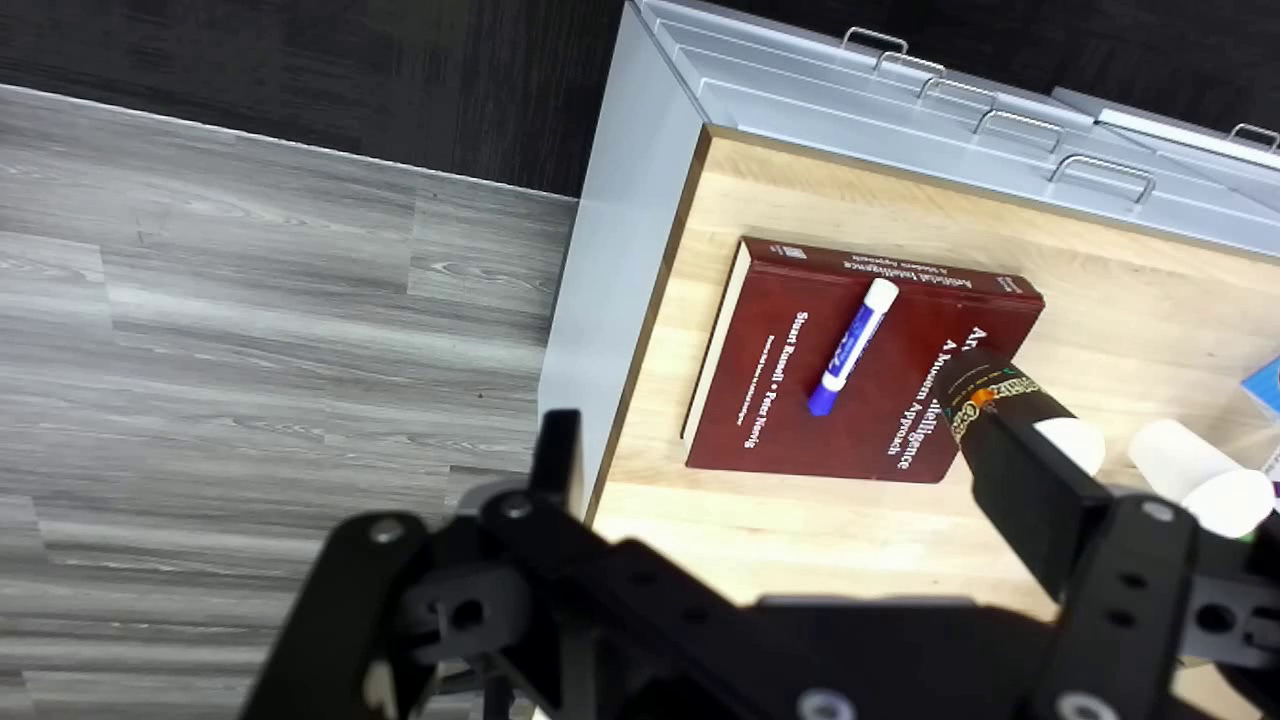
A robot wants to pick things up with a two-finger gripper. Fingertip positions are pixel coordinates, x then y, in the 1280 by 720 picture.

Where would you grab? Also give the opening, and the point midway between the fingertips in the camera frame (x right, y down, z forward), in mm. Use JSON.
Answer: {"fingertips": [[813, 338], [882, 345]], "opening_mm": 57, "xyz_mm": [154, -15, 554]}

